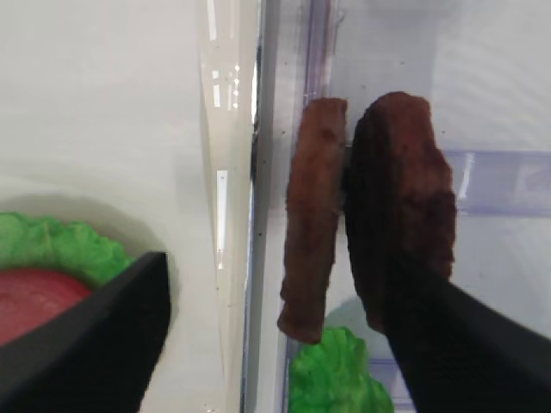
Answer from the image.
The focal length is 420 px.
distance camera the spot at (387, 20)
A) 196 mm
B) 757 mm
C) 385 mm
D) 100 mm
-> A
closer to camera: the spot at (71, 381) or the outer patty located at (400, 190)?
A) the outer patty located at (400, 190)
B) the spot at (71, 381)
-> B
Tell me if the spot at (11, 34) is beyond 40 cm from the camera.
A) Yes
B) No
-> B
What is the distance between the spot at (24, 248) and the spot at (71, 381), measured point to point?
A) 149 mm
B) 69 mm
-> A
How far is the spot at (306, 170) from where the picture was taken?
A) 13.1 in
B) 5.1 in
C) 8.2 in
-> B
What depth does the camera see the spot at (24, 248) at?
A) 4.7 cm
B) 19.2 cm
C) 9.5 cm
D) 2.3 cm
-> B
